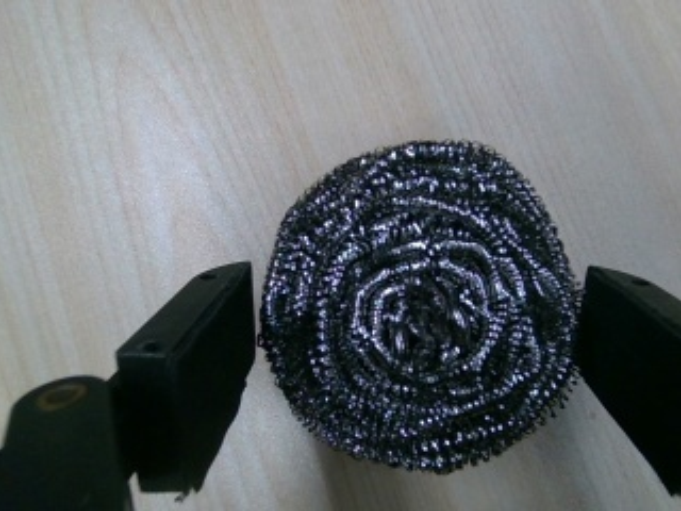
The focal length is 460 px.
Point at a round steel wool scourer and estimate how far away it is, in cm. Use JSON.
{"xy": [418, 307], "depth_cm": 7.6}
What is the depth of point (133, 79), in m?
0.119
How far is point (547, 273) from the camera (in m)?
0.076
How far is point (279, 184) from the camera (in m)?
0.116
